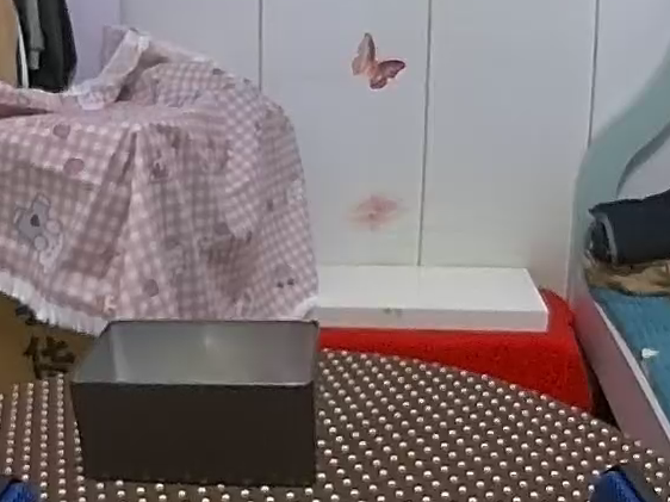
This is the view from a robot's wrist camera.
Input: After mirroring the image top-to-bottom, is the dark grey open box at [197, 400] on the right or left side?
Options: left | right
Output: left
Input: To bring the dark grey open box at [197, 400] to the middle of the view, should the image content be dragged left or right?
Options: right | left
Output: right
